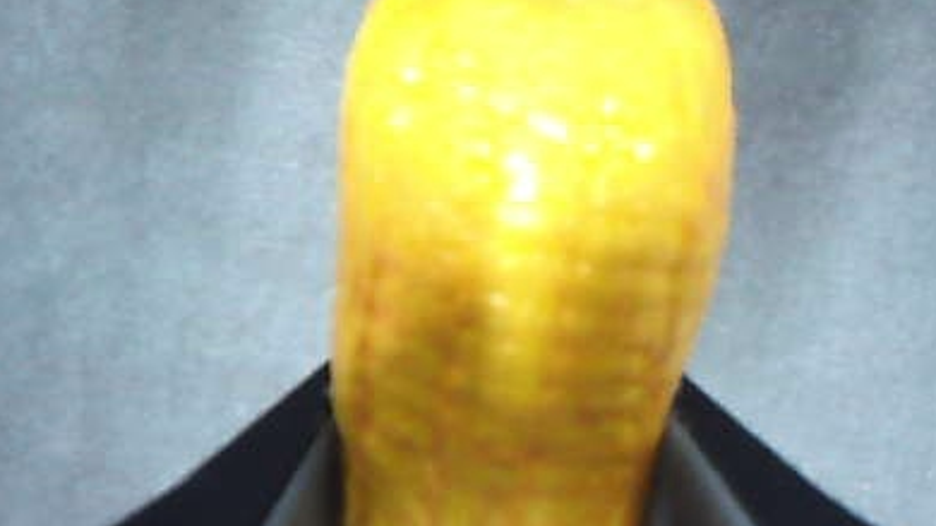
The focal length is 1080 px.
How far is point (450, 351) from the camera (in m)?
0.10
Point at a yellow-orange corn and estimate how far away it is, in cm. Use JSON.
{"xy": [541, 121], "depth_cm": 9.3}
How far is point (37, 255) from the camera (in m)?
0.30
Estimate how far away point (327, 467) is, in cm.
10.8
